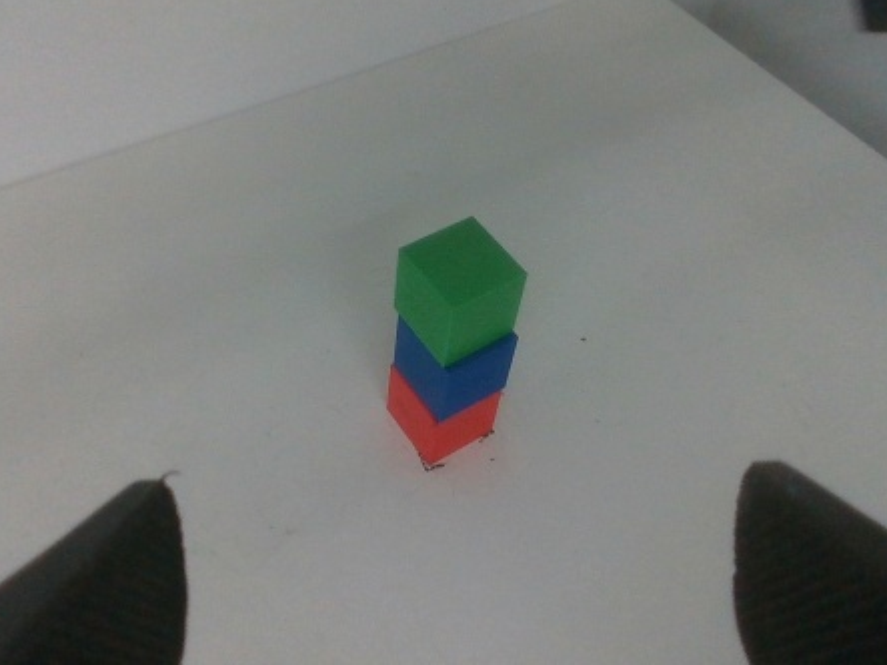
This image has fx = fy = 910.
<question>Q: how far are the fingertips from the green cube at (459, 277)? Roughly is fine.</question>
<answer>~0.35 metres</answer>
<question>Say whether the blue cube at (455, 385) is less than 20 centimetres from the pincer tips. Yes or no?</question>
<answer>No</answer>
